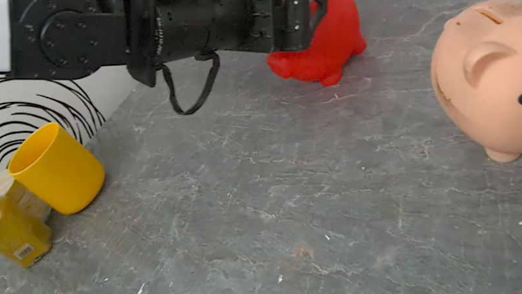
Query: Please tell me the depth of the mustard bottle as seen from the camera. Round it.
Result: 0.53m.
Query: Please tell me the depth of the yellow cup as seen from the camera. Round it.
Result: 0.55m.
Query: Please tell me the depth of the pale pink piggy bank as seen from the camera. Round it.
Result: 0.29m.
